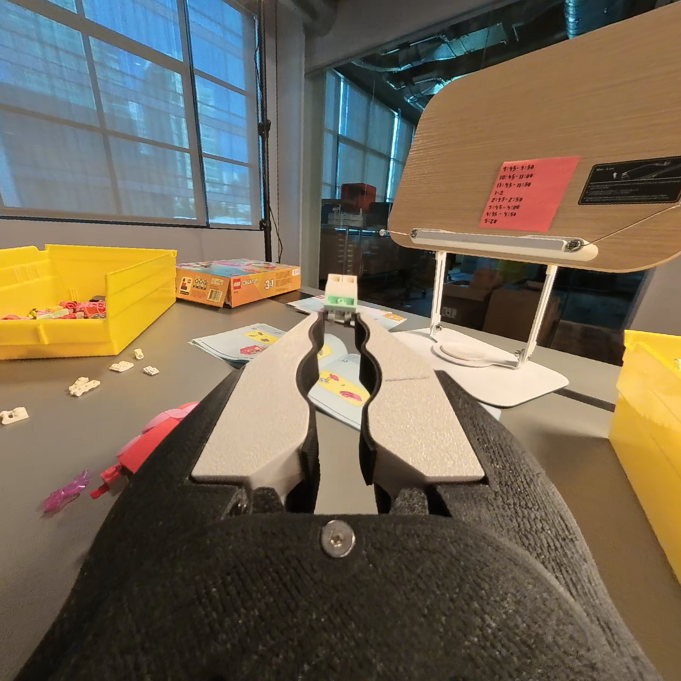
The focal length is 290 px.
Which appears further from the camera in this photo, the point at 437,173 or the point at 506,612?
the point at 437,173

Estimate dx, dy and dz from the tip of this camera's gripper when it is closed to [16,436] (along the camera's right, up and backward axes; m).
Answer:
(-0.253, -0.089, -0.070)

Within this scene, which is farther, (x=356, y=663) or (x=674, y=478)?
(x=674, y=478)

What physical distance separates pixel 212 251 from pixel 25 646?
3.52 metres

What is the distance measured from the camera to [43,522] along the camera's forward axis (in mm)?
164

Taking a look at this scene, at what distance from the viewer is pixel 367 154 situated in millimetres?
4807

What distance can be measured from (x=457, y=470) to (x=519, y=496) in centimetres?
1.3

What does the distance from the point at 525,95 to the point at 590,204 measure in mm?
164

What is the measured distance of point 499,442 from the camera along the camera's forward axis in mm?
71

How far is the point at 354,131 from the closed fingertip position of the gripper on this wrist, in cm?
535.9

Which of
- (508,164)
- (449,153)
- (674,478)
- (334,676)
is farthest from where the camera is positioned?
(449,153)

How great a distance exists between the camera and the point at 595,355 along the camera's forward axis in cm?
234.5

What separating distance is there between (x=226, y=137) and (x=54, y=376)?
3.67m

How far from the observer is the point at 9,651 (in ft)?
0.38

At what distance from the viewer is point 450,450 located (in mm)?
69

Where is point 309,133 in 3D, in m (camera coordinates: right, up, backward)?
(-0.376, 2.483, -3.422)

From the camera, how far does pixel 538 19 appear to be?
2.80m

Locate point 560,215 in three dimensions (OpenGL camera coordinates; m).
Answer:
(0.232, 0.132, -0.301)

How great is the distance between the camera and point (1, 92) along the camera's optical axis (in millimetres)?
1906

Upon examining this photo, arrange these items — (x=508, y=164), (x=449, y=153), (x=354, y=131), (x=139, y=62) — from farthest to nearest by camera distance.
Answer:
(x=354, y=131), (x=139, y=62), (x=449, y=153), (x=508, y=164)

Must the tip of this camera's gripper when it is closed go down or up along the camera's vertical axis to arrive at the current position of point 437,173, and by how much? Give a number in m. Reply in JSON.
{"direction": "up", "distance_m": 0.226}

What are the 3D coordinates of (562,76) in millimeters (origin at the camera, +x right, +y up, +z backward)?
(241, 287, -311)

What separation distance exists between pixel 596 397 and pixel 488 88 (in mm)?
410

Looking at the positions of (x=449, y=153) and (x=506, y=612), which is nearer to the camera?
(x=506, y=612)

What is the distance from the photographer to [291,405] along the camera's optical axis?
0.270 feet

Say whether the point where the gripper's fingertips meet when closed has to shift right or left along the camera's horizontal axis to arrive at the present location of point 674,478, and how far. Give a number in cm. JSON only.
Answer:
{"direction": "right", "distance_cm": 19.4}

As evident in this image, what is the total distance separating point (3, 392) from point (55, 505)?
19.1cm
